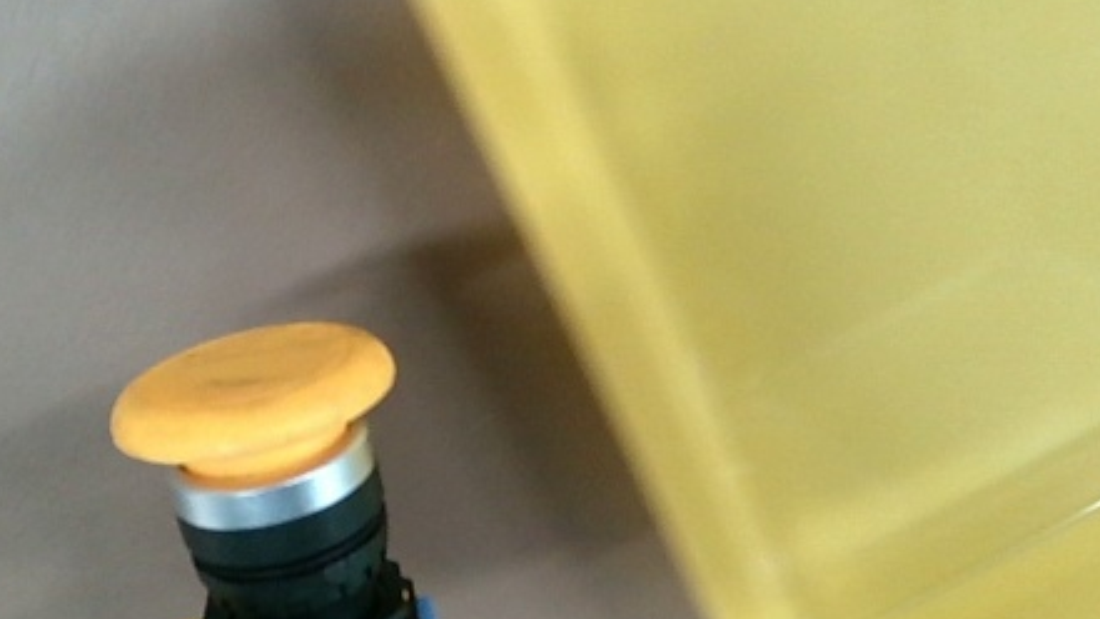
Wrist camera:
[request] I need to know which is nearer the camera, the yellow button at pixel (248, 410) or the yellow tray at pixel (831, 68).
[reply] the yellow button
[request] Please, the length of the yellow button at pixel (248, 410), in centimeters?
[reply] 3.8 centimeters
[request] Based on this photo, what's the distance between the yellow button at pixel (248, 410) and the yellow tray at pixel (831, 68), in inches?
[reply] 5.7 inches
